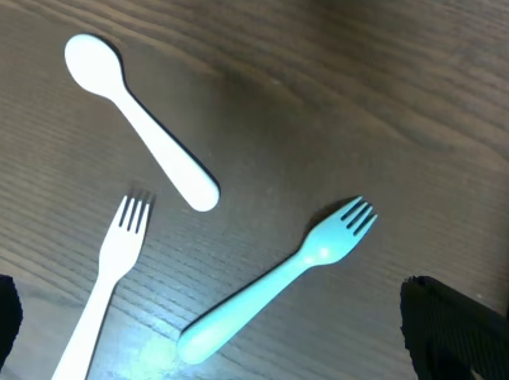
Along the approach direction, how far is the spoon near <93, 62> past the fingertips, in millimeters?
It's 224 mm.
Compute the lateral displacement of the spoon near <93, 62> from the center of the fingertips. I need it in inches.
3.1 in left, approximately.
